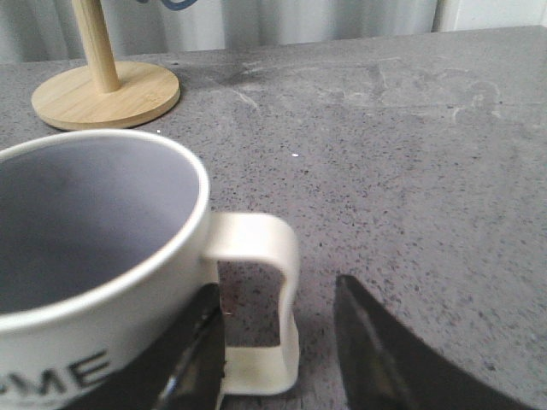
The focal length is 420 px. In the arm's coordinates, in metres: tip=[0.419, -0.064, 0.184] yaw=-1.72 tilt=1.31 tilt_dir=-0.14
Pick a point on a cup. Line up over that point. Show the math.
Cup: at (95, 222)
Spot straight below the gripper: below the picture
Offset right in the picture ~ -0.068 m
Offset up in the picture ~ 0.045 m
Picture right, in the arm's axes = (cos(yaw), sin(yaw)) = (cos(-1.72), sin(-1.72)) = (-0.149, -0.989)
Picture up, in the arm's axes = (-sin(yaw), cos(yaw)) = (0.989, -0.149)
Move = offset right * picture right + offset up * picture up = -0.068 * (-0.149, -0.989) + 0.045 * (0.989, -0.149) = (0.055, 0.061) m
New position = tip + move = (0.419, -0.064) + (0.055, 0.061) = (0.474, -0.003) m
Distance to move = sqrt(0.055**2 + 0.061**2) = 0.082 m
Lined up before moving (within 0.02 m)? 0.082 >= 0.02, so no
